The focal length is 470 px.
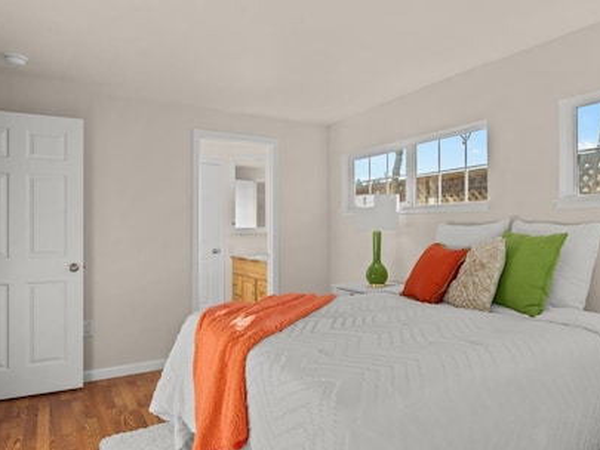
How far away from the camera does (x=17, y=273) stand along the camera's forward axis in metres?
3.73

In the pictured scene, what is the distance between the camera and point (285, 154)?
5005mm

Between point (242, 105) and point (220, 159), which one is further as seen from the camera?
point (220, 159)

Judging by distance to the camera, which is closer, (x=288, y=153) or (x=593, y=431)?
(x=593, y=431)

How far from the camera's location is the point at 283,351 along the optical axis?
1.78 m

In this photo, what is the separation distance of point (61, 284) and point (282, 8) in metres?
2.72

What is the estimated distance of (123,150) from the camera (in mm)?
4267

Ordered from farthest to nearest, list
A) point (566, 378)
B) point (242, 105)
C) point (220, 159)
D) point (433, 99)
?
point (220, 159)
point (242, 105)
point (433, 99)
point (566, 378)

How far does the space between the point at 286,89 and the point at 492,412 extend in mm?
3114

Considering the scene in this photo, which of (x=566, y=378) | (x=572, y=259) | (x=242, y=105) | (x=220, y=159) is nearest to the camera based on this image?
(x=566, y=378)

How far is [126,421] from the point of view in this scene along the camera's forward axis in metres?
3.18

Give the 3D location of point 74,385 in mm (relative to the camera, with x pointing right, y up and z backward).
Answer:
(-1741, -1261, -3876)

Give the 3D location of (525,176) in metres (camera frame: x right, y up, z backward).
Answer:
(1.48, 0.32, -2.97)

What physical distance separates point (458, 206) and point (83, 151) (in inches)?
119

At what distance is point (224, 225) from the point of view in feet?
20.5

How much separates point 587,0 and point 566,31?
1.26 ft

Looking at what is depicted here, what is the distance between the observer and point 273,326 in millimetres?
2092

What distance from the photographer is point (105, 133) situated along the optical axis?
4.20 meters

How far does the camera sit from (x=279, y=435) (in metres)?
1.55

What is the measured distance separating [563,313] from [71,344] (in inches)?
139

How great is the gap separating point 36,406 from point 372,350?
9.56ft

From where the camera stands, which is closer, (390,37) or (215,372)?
(215,372)

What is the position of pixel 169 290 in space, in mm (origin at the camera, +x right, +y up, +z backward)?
(-1169, -604, -4442)
